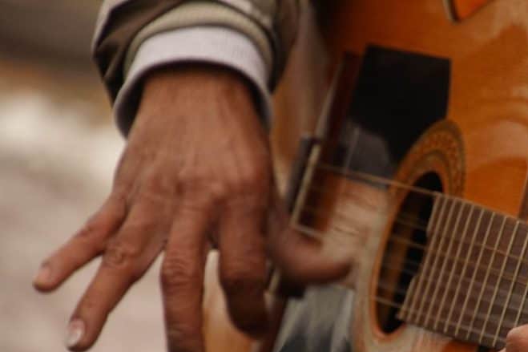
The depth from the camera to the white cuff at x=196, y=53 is 5 feet.
